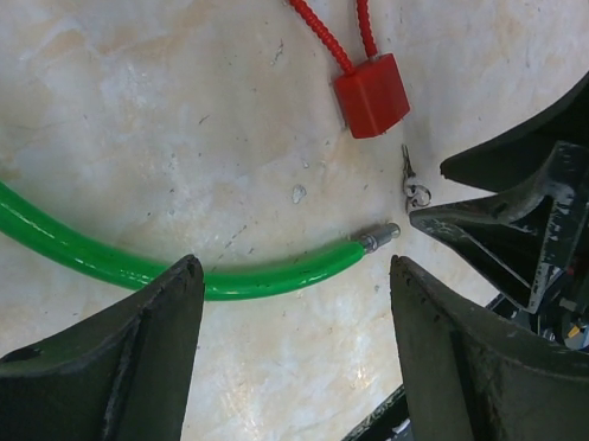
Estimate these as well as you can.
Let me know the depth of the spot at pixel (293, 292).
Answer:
23.5 cm
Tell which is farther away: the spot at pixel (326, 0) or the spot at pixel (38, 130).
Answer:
the spot at pixel (326, 0)
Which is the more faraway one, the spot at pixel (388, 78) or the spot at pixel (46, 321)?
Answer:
the spot at pixel (388, 78)
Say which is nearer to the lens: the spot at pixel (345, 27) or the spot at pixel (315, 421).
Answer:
the spot at pixel (345, 27)
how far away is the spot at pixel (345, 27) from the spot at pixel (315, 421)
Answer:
21.4 cm
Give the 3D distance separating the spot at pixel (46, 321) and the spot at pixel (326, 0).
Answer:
17.6 cm
